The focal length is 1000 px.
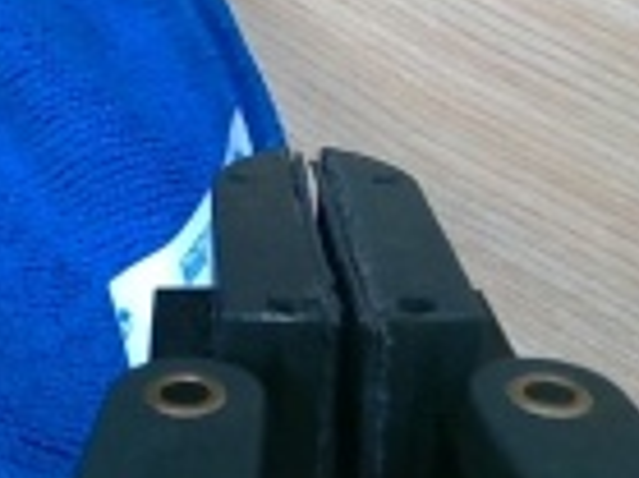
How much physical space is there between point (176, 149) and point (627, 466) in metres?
0.109

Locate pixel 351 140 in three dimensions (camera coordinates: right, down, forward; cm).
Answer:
(0.5, -1.7, 17.3)

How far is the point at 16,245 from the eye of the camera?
0.507 feet

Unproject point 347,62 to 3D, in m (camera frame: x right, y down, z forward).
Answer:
(0.005, -0.032, 0.182)

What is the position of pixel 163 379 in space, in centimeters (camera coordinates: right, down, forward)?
(-1.2, 1.0, 7.3)

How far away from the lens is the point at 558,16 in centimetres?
18.5

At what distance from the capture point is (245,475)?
0.064 metres

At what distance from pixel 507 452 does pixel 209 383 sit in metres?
0.021

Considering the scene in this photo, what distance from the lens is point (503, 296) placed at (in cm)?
15.7

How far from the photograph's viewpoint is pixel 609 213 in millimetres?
165

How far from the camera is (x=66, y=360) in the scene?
0.135 metres

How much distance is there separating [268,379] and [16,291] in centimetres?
7.9

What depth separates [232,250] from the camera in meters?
0.089

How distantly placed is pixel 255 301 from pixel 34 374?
2.29 inches

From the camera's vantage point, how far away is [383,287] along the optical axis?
0.273ft

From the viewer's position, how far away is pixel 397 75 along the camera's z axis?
0.180 metres
